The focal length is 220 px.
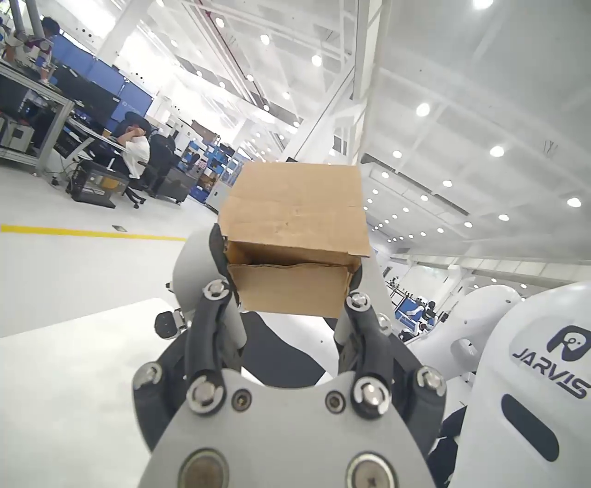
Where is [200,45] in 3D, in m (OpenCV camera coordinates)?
(-2.557, -5.810, 6.016)

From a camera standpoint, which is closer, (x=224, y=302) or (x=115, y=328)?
(x=224, y=302)

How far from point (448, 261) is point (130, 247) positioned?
337.98 inches

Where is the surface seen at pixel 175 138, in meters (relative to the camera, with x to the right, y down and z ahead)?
(-2.190, -2.099, 4.185)

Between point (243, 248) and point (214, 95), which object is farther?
point (214, 95)

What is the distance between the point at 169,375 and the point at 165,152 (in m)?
4.301

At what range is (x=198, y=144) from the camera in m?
4.833

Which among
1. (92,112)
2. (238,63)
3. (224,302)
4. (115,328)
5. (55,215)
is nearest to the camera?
(224,302)

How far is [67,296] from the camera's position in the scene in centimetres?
130.0

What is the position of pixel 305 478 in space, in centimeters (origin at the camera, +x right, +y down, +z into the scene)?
(0.4, 5.2, 4.6)

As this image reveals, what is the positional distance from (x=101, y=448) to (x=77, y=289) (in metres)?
1.528

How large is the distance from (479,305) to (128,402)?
2.298 feet

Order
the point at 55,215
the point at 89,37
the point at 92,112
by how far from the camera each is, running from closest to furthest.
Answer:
the point at 55,215 < the point at 92,112 < the point at 89,37

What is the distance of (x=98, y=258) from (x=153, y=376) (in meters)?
2.322

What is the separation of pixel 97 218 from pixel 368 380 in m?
3.093

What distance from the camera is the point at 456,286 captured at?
22.494ft

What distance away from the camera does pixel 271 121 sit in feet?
24.030

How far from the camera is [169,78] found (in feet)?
20.506

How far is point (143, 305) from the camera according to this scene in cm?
70.2

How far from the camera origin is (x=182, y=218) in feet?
13.780

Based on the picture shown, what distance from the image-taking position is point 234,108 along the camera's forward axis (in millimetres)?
7201

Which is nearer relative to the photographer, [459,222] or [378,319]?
[378,319]

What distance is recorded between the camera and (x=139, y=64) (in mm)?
5441
